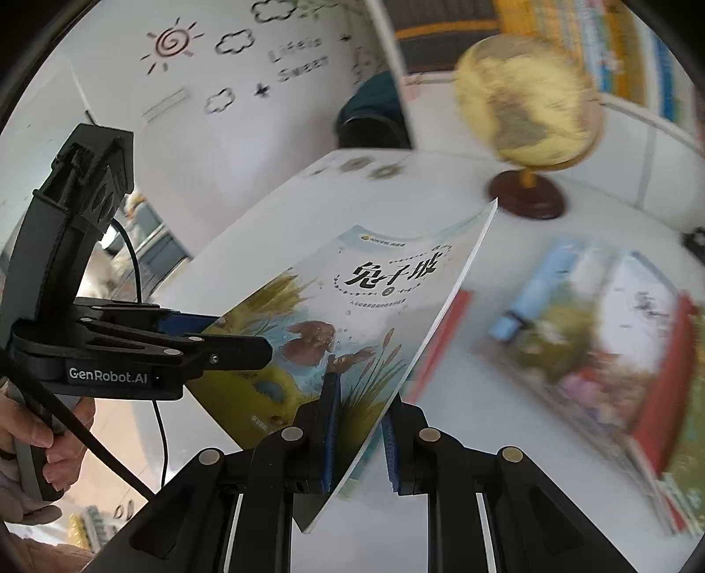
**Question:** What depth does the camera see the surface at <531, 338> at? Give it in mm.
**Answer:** 204

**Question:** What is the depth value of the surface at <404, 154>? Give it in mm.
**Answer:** 543

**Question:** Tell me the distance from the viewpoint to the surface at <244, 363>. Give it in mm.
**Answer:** 149

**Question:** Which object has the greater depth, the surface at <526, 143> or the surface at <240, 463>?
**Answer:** surface at <526, 143>

